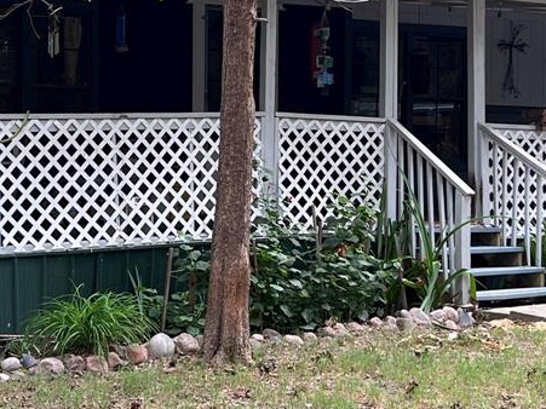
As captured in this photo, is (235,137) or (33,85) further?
(33,85)

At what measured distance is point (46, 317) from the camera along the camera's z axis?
9279 mm

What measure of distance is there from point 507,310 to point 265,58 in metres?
2.82

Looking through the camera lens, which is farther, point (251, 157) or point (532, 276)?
point (532, 276)

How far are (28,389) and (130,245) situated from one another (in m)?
2.41

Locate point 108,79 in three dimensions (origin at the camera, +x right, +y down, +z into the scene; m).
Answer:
(-1.68, -1.28, 13.75)

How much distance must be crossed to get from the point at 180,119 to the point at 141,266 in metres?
1.19

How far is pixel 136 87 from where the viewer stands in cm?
1394

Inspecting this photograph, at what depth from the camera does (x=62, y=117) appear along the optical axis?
32.3 ft

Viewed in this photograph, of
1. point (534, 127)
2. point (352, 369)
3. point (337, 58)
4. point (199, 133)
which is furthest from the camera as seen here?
point (337, 58)

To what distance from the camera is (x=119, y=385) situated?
793 cm

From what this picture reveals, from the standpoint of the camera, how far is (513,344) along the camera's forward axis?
9464 mm

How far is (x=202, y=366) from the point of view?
8.50 meters

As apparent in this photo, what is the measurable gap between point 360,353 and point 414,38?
764 centimetres

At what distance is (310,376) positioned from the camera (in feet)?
27.0

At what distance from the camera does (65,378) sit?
27.1 feet

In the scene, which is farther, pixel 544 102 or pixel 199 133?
pixel 544 102

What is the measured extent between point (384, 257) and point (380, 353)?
2391 millimetres

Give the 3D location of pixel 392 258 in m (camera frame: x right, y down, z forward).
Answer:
(0.99, 0.44, 11.22)

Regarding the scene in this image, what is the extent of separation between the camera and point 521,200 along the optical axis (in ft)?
40.8

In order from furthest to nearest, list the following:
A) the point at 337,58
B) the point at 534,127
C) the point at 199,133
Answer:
the point at 337,58 → the point at 534,127 → the point at 199,133

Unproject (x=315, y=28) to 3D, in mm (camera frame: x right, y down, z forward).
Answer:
(445, -1846, 14107)

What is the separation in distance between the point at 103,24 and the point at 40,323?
199 inches
